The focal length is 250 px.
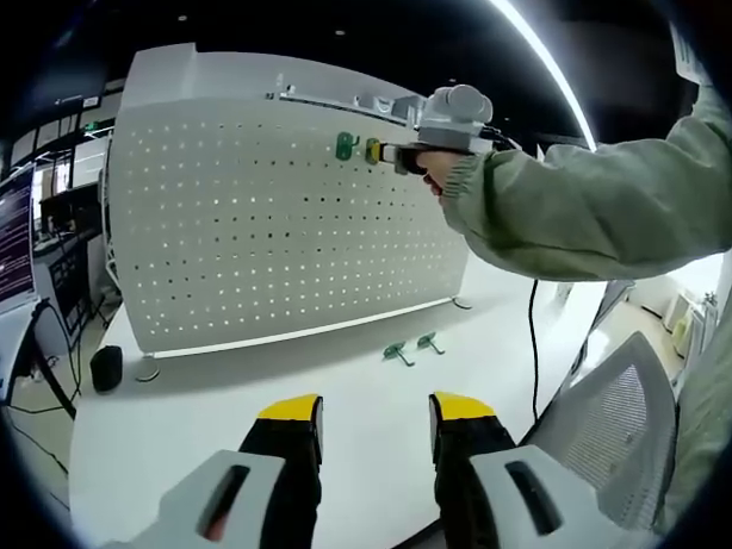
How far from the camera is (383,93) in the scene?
2723 millimetres

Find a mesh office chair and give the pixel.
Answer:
(608, 416)

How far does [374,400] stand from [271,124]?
0.389 metres

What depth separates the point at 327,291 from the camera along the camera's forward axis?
1.370 ft

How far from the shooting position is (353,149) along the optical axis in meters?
0.349

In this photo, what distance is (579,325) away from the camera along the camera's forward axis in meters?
0.531

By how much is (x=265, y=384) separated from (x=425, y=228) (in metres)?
0.396

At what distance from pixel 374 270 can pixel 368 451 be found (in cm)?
30.6

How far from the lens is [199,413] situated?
0.224 meters

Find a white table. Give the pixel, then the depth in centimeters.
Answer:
(203,404), 23.9 centimeters

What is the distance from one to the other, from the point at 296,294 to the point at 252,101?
11.62 inches

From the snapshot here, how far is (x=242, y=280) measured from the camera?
332 millimetres

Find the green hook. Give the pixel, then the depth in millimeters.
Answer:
(345, 147), 341 millimeters

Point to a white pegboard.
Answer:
[274, 213]

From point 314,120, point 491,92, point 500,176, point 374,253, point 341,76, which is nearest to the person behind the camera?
point 500,176

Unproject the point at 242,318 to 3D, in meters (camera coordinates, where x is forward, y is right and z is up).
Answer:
(0.351, -0.190, -0.067)

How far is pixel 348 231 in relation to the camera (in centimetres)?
39.9

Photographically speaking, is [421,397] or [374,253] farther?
[374,253]

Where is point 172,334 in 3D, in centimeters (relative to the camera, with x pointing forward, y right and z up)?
(29.1, -29.3, -8.8)

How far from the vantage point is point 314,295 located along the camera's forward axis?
0.407 metres

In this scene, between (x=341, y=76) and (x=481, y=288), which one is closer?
(x=481, y=288)
